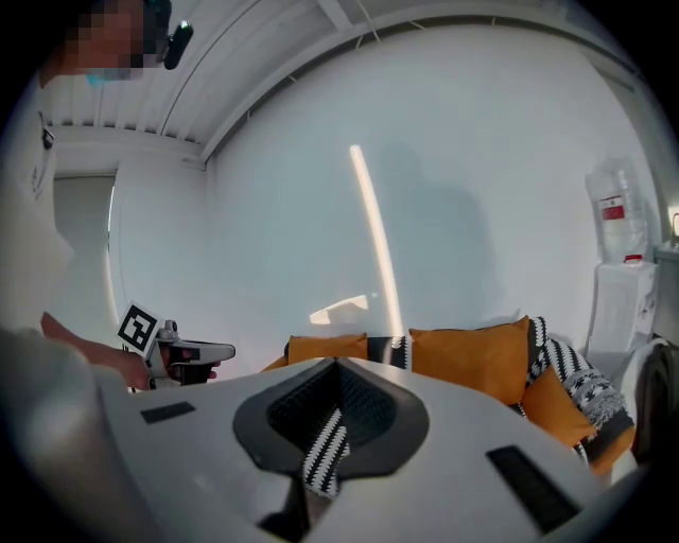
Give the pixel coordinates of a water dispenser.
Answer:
(613,228)

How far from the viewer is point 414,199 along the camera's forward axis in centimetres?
66.1

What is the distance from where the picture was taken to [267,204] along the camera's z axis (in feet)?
3.517

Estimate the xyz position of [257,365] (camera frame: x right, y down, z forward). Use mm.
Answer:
(-885, 961, 1518)

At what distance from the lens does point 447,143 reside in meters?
0.533

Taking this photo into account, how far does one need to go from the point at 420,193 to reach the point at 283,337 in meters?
1.330

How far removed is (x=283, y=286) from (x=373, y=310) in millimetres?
653

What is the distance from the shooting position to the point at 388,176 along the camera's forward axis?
691 millimetres

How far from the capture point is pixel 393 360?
2.429 ft

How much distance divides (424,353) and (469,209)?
0.650 meters

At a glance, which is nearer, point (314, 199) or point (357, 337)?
point (357, 337)

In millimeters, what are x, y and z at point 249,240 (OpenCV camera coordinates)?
(-737, -312, 1220)

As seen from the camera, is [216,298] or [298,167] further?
[216,298]

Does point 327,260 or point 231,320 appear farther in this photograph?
point 231,320

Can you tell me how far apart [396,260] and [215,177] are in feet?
6.954

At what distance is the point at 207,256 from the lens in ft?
4.708

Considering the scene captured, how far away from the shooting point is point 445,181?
0.582 m

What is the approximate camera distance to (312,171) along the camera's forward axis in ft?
2.848
